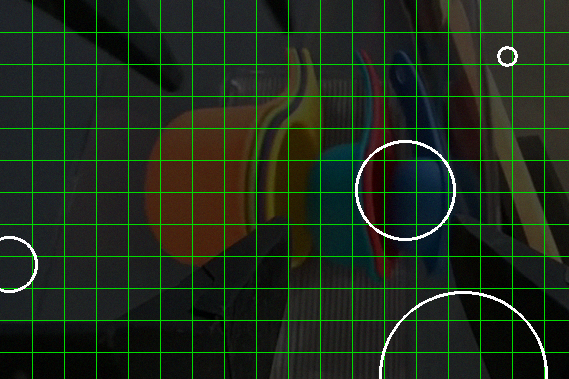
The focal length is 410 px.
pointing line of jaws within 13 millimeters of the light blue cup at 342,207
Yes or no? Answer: no
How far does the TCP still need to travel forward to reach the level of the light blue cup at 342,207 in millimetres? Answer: 61 millimeters
